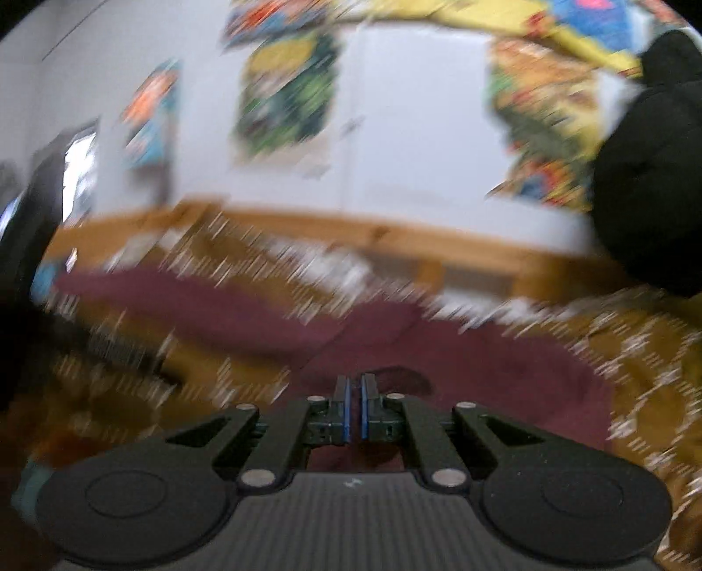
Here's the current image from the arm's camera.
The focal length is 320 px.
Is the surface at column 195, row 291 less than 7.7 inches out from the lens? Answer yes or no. no
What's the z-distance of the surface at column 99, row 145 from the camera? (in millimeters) 854 millimeters
